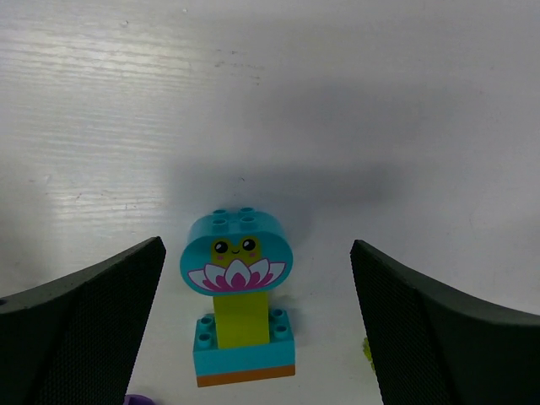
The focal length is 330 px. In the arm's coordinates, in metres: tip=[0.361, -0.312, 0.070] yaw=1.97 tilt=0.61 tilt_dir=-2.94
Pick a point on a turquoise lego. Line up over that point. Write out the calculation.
Turquoise lego: at (237, 252)
Where the gripper would land: (250, 217)
Gap right in the image ≈ -0.007 m
Gap up in the image ≈ -0.017 m
Image right, in the arm's axes = (cos(yaw), sin(yaw)) = (cos(1.97), sin(1.97)) = (-0.389, 0.921)
Image up, in the arm's axes = (-sin(yaw), cos(yaw)) = (-0.921, -0.389)
Move = gap right * image right + gap up * image up = -0.007 * (-0.389, 0.921) + (-0.017) * (-0.921, -0.389) = (0.018, 0.000) m
Goal = tip + move = (0.361, -0.312) + (0.018, 0.000) = (0.379, -0.312) m
Distance to move = sqrt(0.018^2 + 0.000^2) = 0.018 m
Lined up before the move (within 0.02 m)? 0.018 < 0.02, so yes
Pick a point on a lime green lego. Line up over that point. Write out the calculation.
Lime green lego: at (240, 314)
Where the gripper would land: (250, 217)
Gap right in the image ≈ -0.006 m
Gap up in the image ≈ -0.058 m
Image right, in the arm's axes = (cos(yaw), sin(yaw)) = (cos(1.97), sin(1.97)) = (-0.389, 0.921)
Image up, in the arm's axes = (-sin(yaw), cos(yaw)) = (-0.921, -0.389)
Move = gap right * image right + gap up * image up = -0.006 * (-0.389, 0.921) + (-0.058) * (-0.921, -0.389) = (0.056, 0.017) m
Goal = tip + move = (0.361, -0.312) + (0.056, 0.017) = (0.417, -0.295) m
Distance to move = sqrt(0.056^2 + 0.017^2) = 0.059 m
Lined up before the move (within 0.02 m)? 0.059 >= 0.02, so no
